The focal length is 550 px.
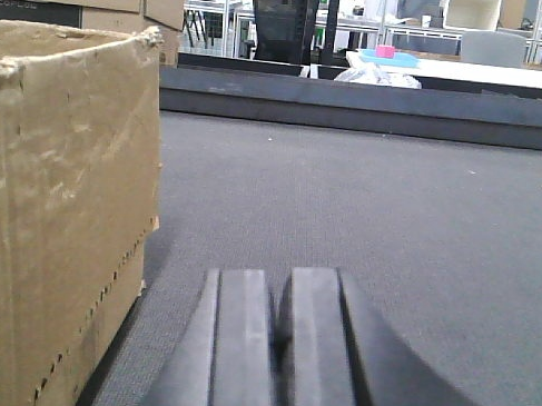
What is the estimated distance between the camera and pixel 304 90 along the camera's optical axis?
102.6cm

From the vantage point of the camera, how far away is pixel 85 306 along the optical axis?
11.26 inches

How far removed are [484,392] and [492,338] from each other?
0.067 metres

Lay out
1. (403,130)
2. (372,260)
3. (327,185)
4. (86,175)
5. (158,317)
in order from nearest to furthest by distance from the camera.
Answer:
1. (86,175)
2. (158,317)
3. (372,260)
4. (327,185)
5. (403,130)

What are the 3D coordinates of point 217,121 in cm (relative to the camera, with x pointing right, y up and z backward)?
(-9.9, 15.0, -100.9)

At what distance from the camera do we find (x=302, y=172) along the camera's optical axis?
0.750m

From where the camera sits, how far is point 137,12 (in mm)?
923

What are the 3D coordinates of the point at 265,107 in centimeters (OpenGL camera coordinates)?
(-1.1, 18.4, -104.2)

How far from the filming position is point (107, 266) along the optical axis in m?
0.321

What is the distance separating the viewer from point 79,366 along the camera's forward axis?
291 mm

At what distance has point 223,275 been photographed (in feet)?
0.348

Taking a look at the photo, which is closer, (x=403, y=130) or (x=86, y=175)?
(x=86, y=175)

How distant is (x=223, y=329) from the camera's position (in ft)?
0.298

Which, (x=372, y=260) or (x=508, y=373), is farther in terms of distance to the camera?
(x=372, y=260)

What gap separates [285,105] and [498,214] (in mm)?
491

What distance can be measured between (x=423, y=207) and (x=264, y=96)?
1.537 feet

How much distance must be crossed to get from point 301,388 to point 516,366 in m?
0.365

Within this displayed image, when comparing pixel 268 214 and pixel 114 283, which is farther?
pixel 268 214

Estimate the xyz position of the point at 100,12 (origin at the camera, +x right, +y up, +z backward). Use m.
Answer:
(-0.294, 0.329, -0.933)

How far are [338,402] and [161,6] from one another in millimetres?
1040

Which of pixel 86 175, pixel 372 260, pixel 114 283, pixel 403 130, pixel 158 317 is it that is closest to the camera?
pixel 86 175

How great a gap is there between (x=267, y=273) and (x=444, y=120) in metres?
0.673

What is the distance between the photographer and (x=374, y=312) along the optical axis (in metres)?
0.099
